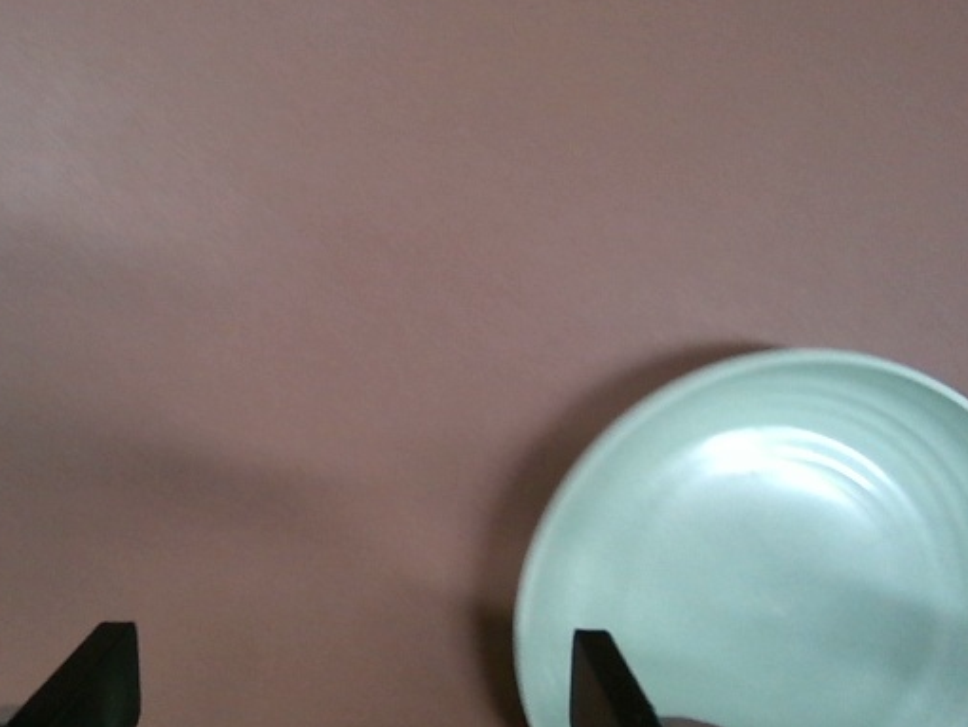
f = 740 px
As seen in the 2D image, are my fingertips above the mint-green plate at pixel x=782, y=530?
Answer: No.
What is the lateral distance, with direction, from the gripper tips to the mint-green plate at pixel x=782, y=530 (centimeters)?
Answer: Right: 15.2 centimetres.
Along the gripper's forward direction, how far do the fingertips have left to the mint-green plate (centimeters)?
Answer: ~10.9 centimetres.
